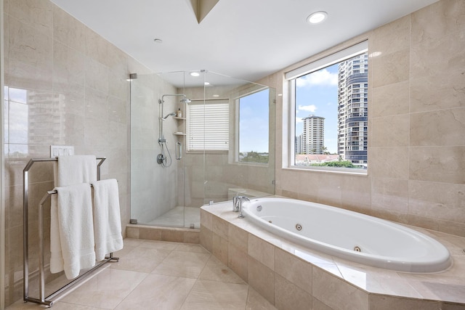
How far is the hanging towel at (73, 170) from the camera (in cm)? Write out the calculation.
Opposite edges: (54, 170), (97, 170)
Physical span ≈ 33.5 cm
Span in pixels = 97 - 54 = 43 px
Focal length ≈ 210 px
Depth = focal length · physical span / span in pixels = 210 · 33.5 / 43 = 163.6 cm
